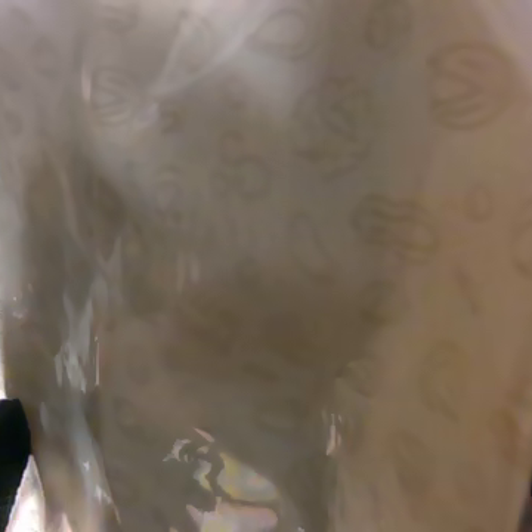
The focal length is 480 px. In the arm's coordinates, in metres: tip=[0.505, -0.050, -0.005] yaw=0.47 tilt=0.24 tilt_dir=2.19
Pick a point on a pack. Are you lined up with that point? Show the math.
Pack: pixel (294, 251)
Where the gripper would land: (274, 440)
Error right in the image ≈ 0.004 m
Error up in the image ≈ 0.038 m
Image right, in the arm's axes = (cos(yaw), sin(yaw)) = (cos(0.47), sin(0.47)) = (0.892, 0.453)
Image up, in the arm's axes = (-sin(yaw), cos(yaw)) = (-0.453, 0.892)
Move = error right · image right + error up · image up = 0.004 · (0.892, 0.453) + 0.038 · (-0.453, 0.892) = (-0.014, 0.036) m
New position = tip + move = (0.505, -0.050) + (-0.014, 0.036) = (0.491, -0.014) m
Distance to move = √((-0.014)² + 0.036²) = 0.039 m
Lined up (within 0.02 m)? 0.039 ≥ 0.02, so no
